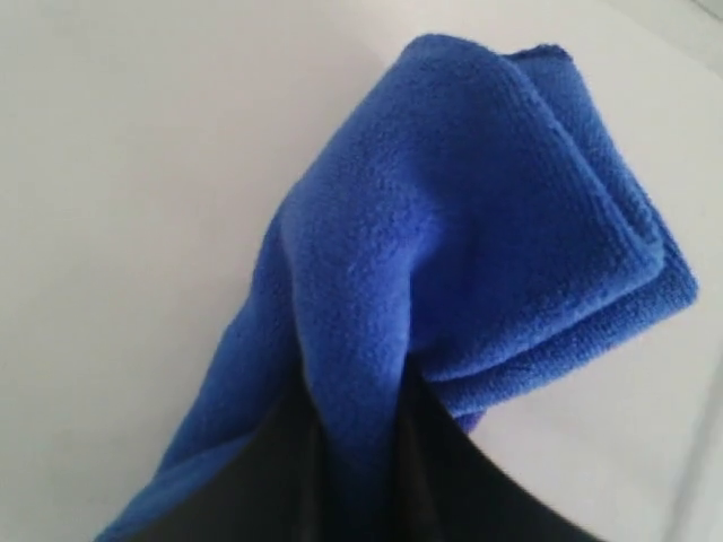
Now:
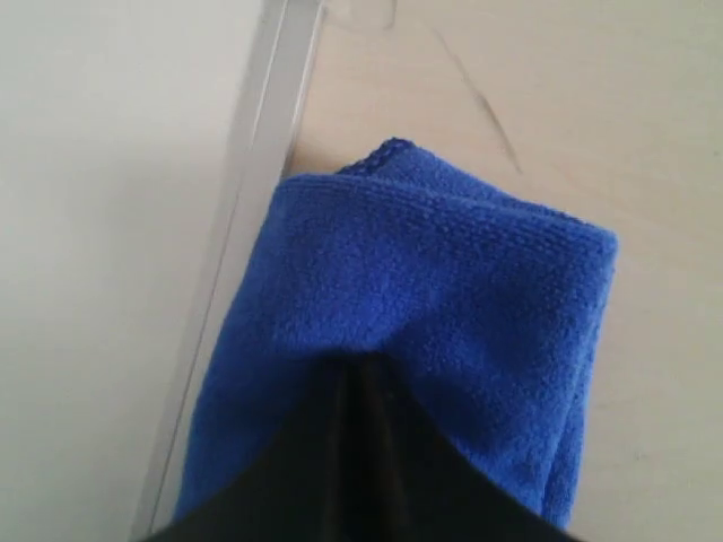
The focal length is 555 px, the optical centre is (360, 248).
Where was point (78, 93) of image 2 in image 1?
[704, 178]
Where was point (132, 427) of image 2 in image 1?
[694, 509]
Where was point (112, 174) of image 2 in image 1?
[718, 269]
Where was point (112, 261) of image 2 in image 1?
[704, 352]
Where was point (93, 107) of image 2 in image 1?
[714, 197]
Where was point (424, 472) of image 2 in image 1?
on the gripper
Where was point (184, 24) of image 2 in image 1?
out of view
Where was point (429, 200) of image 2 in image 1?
moved
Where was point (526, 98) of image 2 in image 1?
out of view
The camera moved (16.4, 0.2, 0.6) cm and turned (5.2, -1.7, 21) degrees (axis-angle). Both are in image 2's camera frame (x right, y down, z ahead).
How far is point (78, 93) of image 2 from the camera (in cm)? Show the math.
Match in image 1: (704, 178)
Lens distortion: small
Without the rotation = (704, 178) rotated by (-5.2, 1.7, -21) degrees = (681, 106)
Disparity in x = 681 − 78 = 603 px
Pixels from centre = 681 − 360 = 321 px
Depth = (focal length × move right − pixels from centre × move ahead) / disparity = (555 × 16.4 − 321 × 0.6) / 603 = (9102 − 192.6) / 603 = 8909.4 / 603 = 14.8 cm
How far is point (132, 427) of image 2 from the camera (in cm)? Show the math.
Match in image 1: (694, 509)
Lens distortion: small
Without the rotation = (694, 509) rotated by (-5.2, 1.7, -21) degrees = (816, 427)
Disparity in x = 816 − 132 = 684 px
Pixels from centre = 816 − 360 = 456 px
Depth = (focal length × move right − pixels from centre × move ahead) / disparity = (555 × 16.4 − 456 × 0.6) / 684 = (9102 − 273.6) / 684 = 8828.4 / 684 = 12.9 cm
